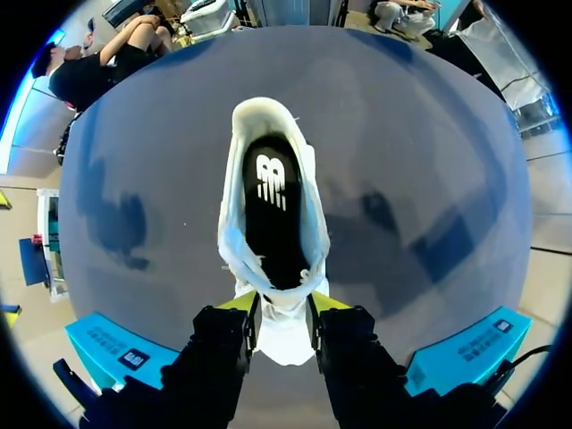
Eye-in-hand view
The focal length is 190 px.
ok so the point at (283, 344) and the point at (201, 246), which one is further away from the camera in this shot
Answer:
point at (201, 246)
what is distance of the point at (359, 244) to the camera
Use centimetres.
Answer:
22.8
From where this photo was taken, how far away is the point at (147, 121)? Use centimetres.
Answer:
25.2
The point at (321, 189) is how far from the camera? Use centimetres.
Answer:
23.1
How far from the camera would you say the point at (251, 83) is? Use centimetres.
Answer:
23.7
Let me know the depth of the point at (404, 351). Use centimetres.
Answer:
22.0
